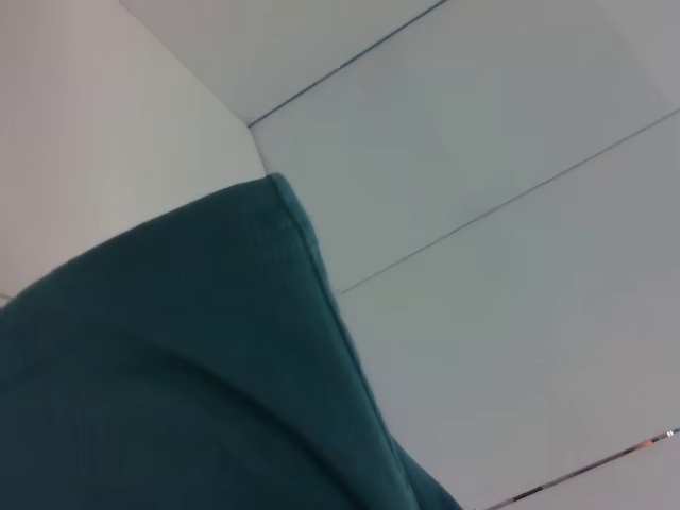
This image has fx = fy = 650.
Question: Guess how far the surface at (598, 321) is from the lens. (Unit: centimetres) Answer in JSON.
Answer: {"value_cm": 90.4}

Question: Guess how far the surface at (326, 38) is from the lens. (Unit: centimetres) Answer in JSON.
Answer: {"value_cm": 112.9}

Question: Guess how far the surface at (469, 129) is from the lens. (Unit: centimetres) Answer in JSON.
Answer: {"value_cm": 106.6}

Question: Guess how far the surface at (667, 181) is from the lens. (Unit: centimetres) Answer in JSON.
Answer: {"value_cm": 92.1}

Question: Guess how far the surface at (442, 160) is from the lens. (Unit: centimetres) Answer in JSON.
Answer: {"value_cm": 107.1}

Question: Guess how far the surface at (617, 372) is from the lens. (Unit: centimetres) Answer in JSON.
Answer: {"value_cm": 87.5}

